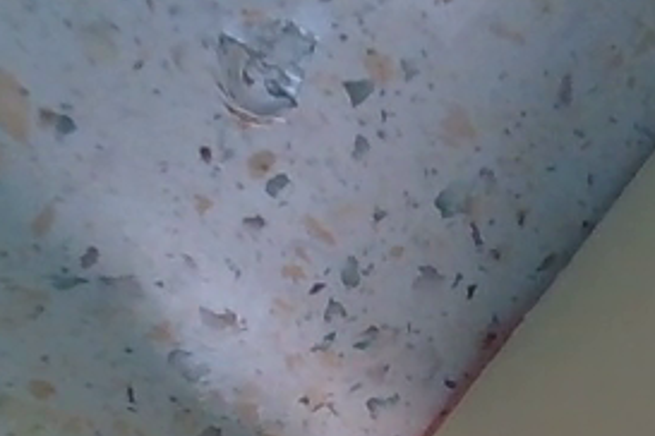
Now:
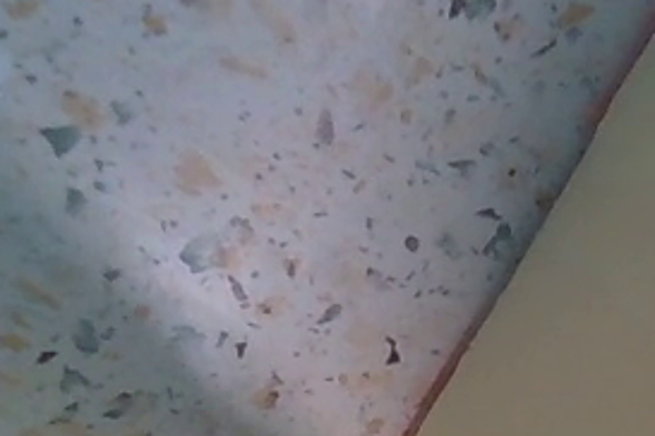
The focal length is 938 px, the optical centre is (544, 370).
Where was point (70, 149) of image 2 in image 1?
[364, 101]
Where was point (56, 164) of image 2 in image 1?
[351, 113]
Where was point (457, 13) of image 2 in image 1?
out of view
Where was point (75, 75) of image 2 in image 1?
[377, 35]
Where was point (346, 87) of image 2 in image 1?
[586, 54]
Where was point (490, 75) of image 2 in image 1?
out of view
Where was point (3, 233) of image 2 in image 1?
[301, 173]
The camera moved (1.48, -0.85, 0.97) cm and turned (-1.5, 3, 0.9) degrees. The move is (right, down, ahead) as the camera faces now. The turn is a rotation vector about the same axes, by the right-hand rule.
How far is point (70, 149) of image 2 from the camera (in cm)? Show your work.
Same point in image 1: (364, 101)
Lens distortion: small
Corrected for the turn = (364, 101) rotated by (1.5, -3, -0.9) degrees = (306, 74)
Parallax in x = 306 - 70 = 236 px
Pixels from centre = 306 - 544 = -238 px
Depth = (focal length × move right - pixels from centre × move ahead) / parallax = (938 × 1.48 - (-238) × 0.97) / 236 = (1388.24 - (-230.86)) / 236 = 1619.1 / 236 = 6.9 cm
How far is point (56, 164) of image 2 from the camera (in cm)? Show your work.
Same point in image 1: (351, 113)
Lens distortion: small
Corrected for the turn = (351, 113) rotated by (1.5, -3, -0.9) degrees = (293, 87)
Parallax in x = 293 - 56 = 237 px
Pixels from centre = 293 - 544 = -251 px
Depth = (focal length × move right - pixels from centre × move ahead) / parallax = (938 × 1.48 - (-251) × 0.97) / 237 = (1388.24 - (-243.47)) / 237 = 1631.71 / 237 = 6.9 cm
